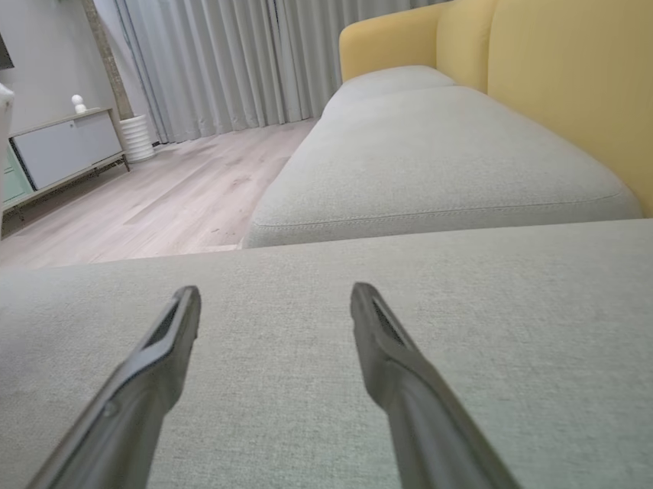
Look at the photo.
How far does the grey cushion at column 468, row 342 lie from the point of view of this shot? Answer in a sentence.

I'd estimate 236mm.

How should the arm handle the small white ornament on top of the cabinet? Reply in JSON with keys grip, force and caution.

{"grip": "close both fingers evenly around its sides", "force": "light", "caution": "may be fragile, lift straight up and don't knock it off the edge"}

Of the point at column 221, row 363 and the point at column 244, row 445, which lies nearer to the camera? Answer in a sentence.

The point at column 244, row 445 is closer.

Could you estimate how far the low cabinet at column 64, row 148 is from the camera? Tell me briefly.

About 2197mm from the camera.

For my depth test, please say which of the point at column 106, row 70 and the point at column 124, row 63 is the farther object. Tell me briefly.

Looks like the point at column 124, row 63.

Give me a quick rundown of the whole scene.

It's an indoor room with a light wood-look floor and long grey curtains at the back. A sofa with grey seats and yellow upholstery runs along the right, and an open two-finger gripper is over a grey seat in the foreground. On the left there's a low cabinet with a small white ornament on top, next to a ribbed white pot.

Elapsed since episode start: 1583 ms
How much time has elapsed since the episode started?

1583 ms have elapsed since the episode started.

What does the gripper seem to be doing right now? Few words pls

Hovering open over the sofa, holding nothing

